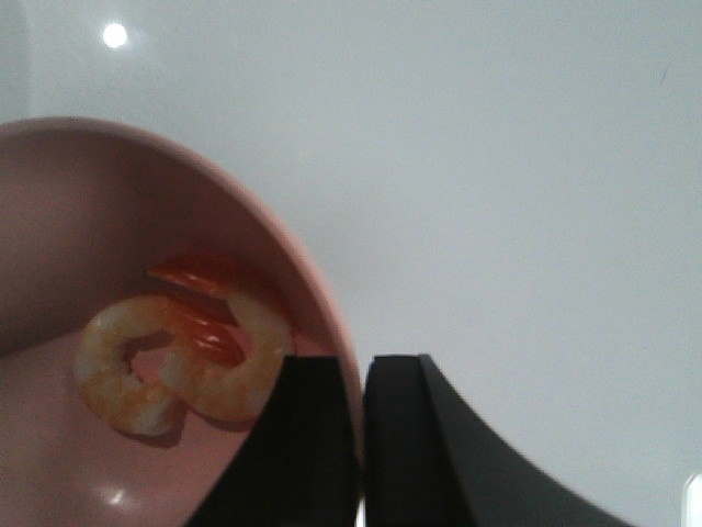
**Question:** If you stretched a string from point 649,326 straight to point 294,462, how long would it be?
(1) 18.0 inches
(2) 10.3 inches
**Answer:** 2

**Question:** So which is further, point 414,43 or point 99,380?
(1) point 414,43
(2) point 99,380
**Answer:** 1

**Question:** Give the 3D distance separating point 414,43 and point 660,314.
(1) 7.5 inches
(2) 11.0 inches
**Answer:** 1

